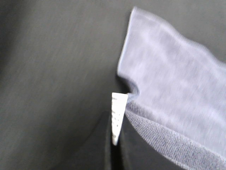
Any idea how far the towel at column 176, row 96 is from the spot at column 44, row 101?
Approximately 18.4 centimeters
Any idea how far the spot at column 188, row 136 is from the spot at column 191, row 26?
Approximately 22.5 centimeters
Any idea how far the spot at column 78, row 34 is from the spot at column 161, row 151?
Approximately 19.0 centimeters
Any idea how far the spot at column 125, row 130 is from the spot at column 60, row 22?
Approximately 21.4 centimeters
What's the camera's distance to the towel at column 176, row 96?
Approximately 26.3 centimeters
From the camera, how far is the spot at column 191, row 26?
Approximately 35.6 centimeters
